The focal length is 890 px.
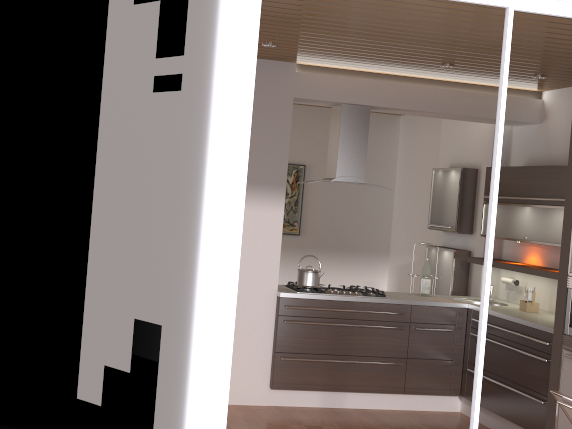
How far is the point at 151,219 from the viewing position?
324 cm

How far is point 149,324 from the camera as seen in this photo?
326 centimetres

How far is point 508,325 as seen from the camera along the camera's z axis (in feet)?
22.1

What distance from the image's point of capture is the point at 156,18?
10.6 ft

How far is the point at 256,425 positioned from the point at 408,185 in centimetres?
439

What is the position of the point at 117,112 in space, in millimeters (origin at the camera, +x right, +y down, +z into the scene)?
(-614, -372, 3191)

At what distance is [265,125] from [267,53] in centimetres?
59

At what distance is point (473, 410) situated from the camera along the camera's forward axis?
368 cm

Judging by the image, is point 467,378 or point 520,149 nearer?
point 467,378

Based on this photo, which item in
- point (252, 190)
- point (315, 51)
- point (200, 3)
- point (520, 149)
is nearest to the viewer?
point (200, 3)

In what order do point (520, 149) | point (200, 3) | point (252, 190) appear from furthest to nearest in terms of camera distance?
1. point (520, 149)
2. point (252, 190)
3. point (200, 3)

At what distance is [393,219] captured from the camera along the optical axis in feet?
34.0

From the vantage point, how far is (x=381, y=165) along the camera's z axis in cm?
1033

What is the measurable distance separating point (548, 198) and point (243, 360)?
8.54 feet

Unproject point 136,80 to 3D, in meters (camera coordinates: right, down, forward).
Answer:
(-0.55, -0.49, 3.21)

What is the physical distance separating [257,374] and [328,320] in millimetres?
699

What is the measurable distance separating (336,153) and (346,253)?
10.6ft

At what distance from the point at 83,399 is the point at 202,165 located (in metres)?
0.96

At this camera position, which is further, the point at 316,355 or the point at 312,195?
the point at 312,195

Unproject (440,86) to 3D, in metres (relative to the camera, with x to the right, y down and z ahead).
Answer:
(1.25, -1.04, 7.32)

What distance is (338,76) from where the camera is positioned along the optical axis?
7.08m

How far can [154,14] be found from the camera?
3214 millimetres

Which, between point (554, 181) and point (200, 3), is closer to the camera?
point (200, 3)
